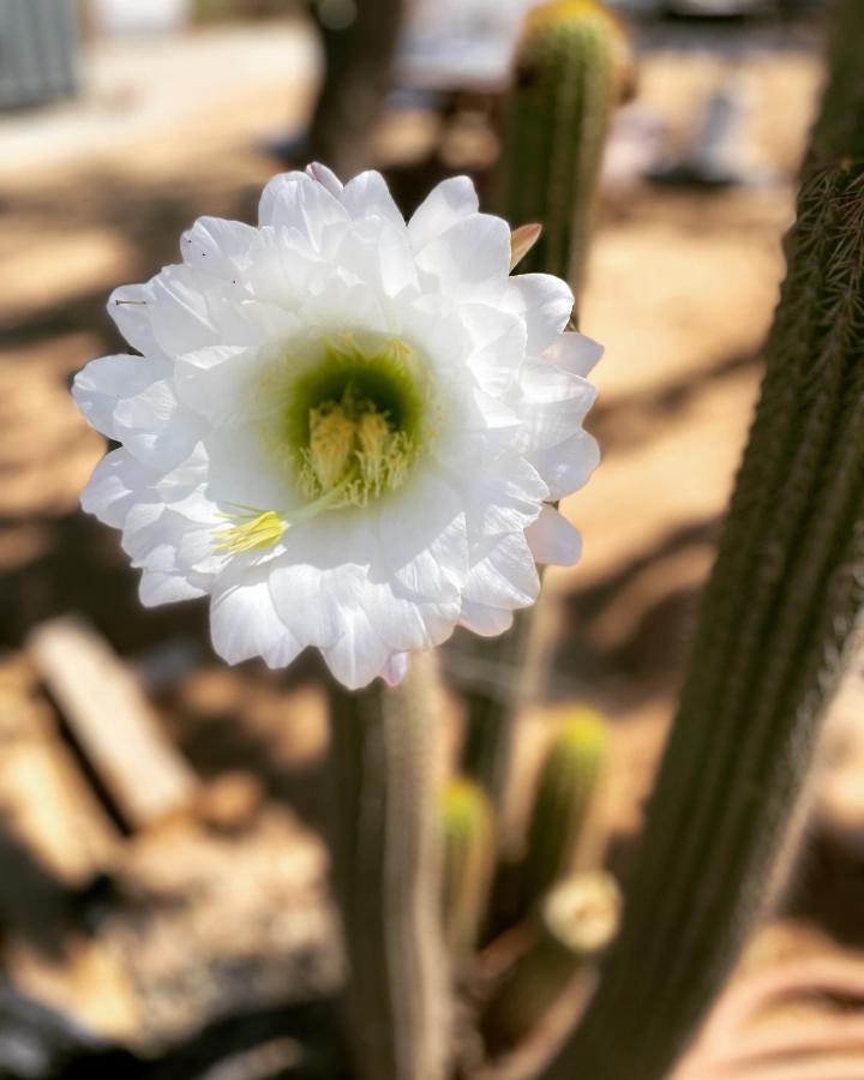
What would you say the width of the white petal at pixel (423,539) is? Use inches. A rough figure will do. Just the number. 1
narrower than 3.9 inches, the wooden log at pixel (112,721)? yes
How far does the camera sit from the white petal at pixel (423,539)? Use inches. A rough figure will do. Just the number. 19
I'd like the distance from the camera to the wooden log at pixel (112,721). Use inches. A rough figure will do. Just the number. 60
